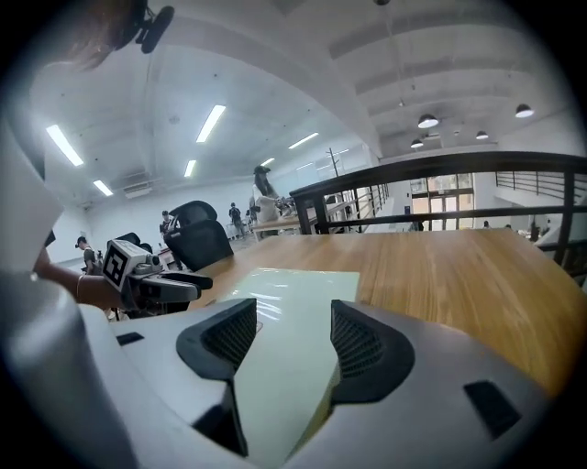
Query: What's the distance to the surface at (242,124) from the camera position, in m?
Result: The surface at (242,124) lies at roughly 3.45 m from the camera.
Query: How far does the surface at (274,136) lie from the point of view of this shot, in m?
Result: Seen from the camera, the surface at (274,136) lies at a depth of 4.69 m.
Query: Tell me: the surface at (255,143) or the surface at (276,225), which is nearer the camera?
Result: Measured from the camera, the closer of the surface at (255,143) and the surface at (276,225) is the surface at (276,225).
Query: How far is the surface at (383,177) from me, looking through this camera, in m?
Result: Seen from the camera, the surface at (383,177) lies at a depth of 0.52 m.
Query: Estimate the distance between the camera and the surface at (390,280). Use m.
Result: The surface at (390,280) is at a depth of 0.26 m.
